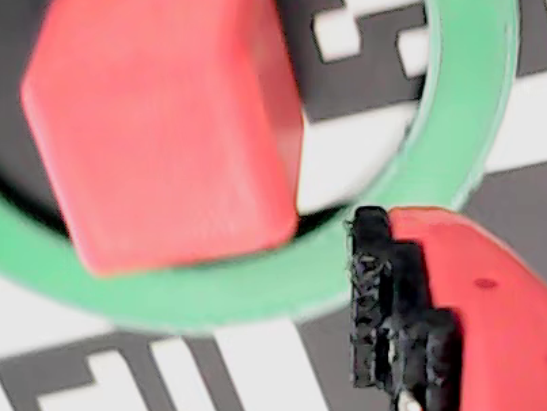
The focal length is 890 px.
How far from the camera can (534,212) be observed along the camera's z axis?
0.689 ft

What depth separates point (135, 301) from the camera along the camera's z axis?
23.1cm

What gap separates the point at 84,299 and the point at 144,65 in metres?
0.084

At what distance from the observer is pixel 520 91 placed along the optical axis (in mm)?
198

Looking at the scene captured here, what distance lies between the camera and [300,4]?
7.68 inches

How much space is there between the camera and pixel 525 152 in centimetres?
20.4

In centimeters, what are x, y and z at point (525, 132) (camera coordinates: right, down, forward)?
(5.8, -1.7, 20.2)

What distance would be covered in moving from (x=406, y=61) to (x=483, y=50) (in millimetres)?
17

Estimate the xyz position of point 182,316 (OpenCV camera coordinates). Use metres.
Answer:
(-0.023, 0.029, 0.231)

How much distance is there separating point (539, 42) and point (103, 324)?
13.1 cm

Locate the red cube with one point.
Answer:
[166,111]

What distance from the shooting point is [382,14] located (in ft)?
0.636

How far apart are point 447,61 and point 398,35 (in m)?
0.012

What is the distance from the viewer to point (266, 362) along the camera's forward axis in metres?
0.235

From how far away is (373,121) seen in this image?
204 mm
